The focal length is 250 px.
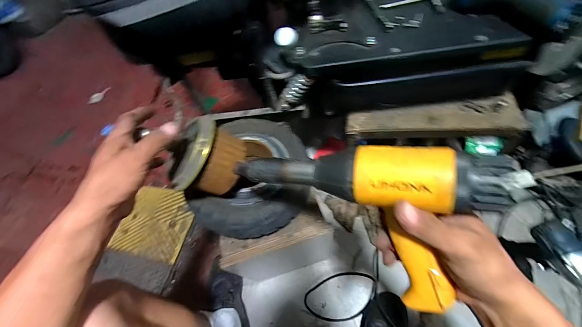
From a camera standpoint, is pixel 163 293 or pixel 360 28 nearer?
pixel 360 28

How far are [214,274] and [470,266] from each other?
69.1cm

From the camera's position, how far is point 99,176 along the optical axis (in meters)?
0.283

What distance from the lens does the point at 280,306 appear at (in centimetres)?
72.9

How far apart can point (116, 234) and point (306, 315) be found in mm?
733

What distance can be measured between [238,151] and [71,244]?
0.728ft

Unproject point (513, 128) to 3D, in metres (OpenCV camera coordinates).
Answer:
(0.442, -0.070, 0.501)

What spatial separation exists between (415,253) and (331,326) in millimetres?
567

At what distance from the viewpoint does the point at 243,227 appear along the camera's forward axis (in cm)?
42.9

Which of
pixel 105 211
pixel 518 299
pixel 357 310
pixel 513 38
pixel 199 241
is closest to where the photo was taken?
pixel 518 299

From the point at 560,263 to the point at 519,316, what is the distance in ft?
1.373

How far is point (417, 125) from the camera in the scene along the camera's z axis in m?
0.541

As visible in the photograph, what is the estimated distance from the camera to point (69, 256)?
259 millimetres

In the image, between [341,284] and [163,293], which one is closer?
[341,284]

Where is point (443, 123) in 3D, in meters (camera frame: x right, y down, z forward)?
(0.323, -0.084, 0.534)

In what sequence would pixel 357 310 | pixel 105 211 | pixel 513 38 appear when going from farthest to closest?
pixel 357 310, pixel 513 38, pixel 105 211

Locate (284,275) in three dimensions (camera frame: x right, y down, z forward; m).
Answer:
(-0.020, 0.338, 0.762)

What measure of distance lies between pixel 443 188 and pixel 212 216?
34.7cm

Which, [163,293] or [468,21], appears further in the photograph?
[163,293]

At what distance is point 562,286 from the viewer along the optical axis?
0.672m

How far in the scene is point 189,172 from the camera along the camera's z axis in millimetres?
355

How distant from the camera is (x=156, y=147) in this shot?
30.6 cm

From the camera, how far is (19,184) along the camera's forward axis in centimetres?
125.1
